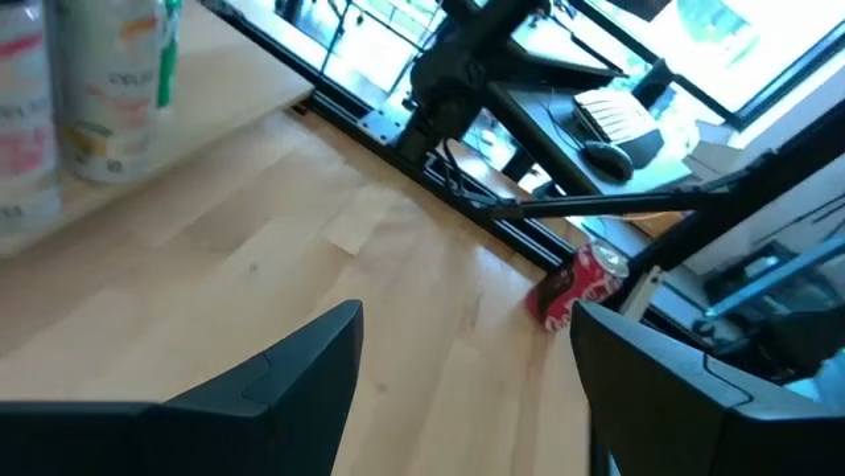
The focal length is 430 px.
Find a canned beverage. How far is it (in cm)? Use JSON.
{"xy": [110, 33], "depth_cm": 24.7}
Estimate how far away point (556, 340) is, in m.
0.55
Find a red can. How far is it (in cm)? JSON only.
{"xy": [588, 278], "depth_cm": 48.7}
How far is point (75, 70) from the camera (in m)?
0.26
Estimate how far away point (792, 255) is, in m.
2.81
